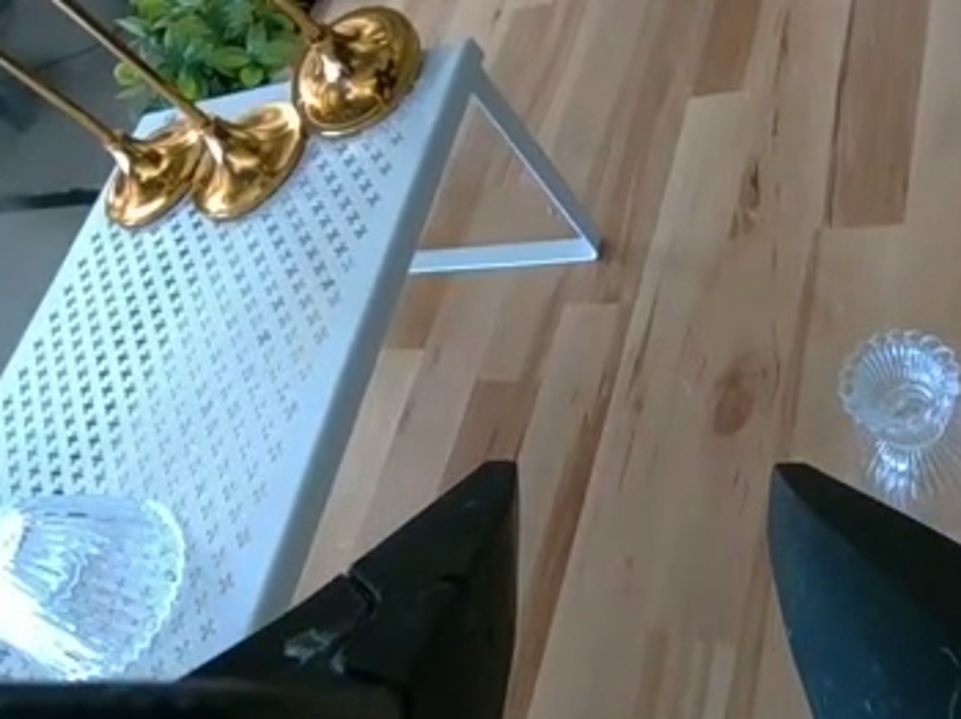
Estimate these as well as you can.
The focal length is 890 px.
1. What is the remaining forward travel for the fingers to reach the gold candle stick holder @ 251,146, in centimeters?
32.9
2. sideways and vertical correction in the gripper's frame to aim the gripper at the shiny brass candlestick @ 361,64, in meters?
left: 0.098, up: 0.044
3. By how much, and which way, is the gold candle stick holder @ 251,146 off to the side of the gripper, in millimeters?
left: 156
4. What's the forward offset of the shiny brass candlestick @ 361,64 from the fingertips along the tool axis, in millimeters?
315
